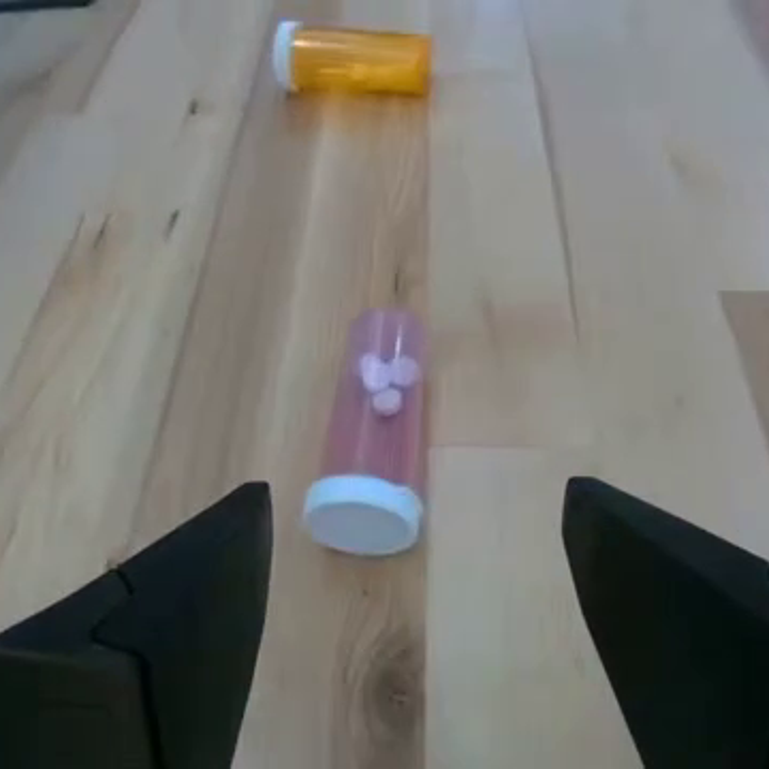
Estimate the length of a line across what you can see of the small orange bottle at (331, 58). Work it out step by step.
Physical span ≈ 6.5 cm
Edge pixels: (274, 57), (430, 60)
Span in the image = sqrt((430 - 274)^2 + (60 - 57)^2) = 156 px
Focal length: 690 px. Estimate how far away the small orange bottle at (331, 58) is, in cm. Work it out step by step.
Depth = focal length * physical span / span in the image = 690 * 6.5 / 156 = 28.8 cm
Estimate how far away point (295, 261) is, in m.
0.235
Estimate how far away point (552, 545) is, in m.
0.166
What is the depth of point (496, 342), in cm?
20.6
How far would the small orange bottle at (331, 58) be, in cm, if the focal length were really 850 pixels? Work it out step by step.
Depth = focal length * physical span / span in the image = 850 * 6.5 / 156 = 35.4 cm
